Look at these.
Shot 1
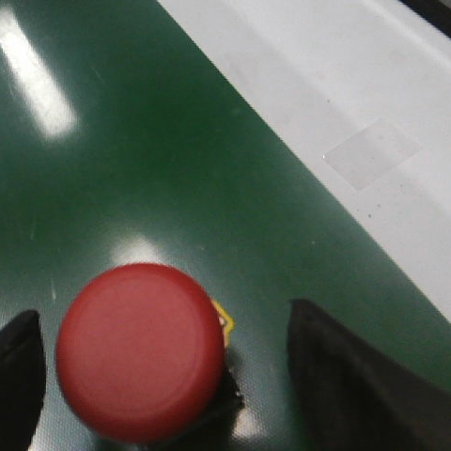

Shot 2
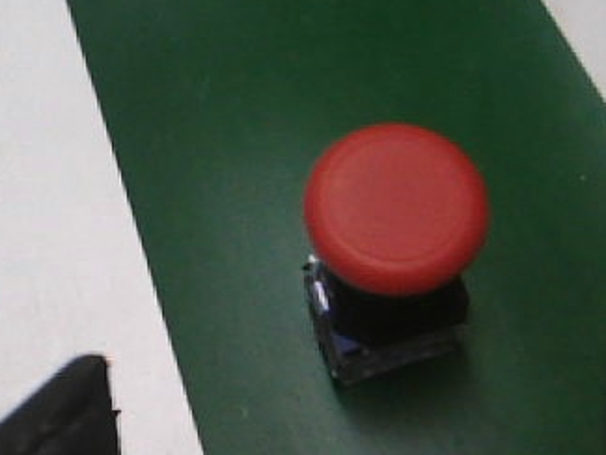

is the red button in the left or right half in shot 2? right
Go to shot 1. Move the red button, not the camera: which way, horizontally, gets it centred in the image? right
